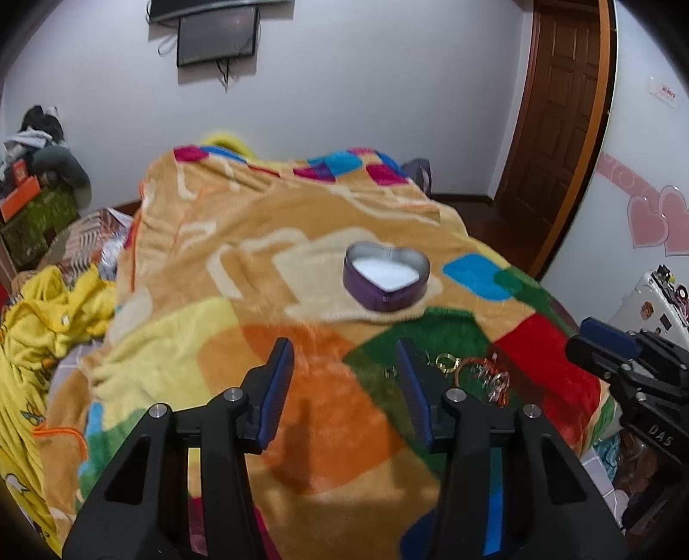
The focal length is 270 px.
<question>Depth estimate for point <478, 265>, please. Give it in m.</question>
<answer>about 0.363 m</answer>
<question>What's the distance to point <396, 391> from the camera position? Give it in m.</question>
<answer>about 0.200 m</answer>
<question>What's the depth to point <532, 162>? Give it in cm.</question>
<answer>about 148.5 cm</answer>
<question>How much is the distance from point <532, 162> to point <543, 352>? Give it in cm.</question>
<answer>about 198.1 cm</answer>
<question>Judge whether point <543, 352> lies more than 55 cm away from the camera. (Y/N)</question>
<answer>N</answer>
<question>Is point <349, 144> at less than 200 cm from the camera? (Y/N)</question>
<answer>Y</answer>
